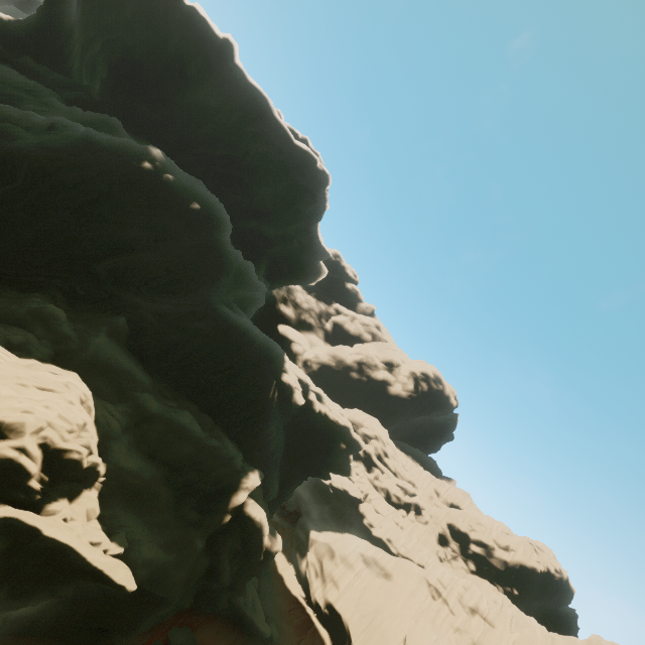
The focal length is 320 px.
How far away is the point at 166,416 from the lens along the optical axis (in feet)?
75.4

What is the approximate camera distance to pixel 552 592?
164ft

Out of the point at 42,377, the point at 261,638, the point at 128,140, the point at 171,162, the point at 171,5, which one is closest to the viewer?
the point at 42,377

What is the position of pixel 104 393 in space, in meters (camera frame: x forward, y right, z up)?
(19.94, -13.49, -4.39)

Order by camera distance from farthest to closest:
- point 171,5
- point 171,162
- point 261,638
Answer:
1. point 171,5
2. point 261,638
3. point 171,162

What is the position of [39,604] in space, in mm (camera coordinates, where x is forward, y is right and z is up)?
(15508, -13594, -13545)

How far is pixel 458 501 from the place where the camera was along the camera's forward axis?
63.6 m

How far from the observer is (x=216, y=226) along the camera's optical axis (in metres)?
28.9

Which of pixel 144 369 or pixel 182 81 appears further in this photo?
pixel 182 81

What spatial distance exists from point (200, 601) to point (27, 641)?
11.3 m

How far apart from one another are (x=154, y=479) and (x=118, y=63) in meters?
44.6

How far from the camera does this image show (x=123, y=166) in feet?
76.9

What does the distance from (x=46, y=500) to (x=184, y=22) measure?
50904mm

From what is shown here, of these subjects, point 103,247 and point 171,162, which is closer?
point 103,247

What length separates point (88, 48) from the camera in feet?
127

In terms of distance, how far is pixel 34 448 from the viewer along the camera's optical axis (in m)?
12.0

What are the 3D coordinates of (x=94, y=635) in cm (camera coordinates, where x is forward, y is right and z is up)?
(1709, -1210, -1659)

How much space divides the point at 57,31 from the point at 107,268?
129 feet

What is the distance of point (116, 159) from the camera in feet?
76.7

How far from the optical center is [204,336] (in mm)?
29719

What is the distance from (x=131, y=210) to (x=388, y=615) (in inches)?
1806

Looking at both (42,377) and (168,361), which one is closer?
(42,377)

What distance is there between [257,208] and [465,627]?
56.5 metres
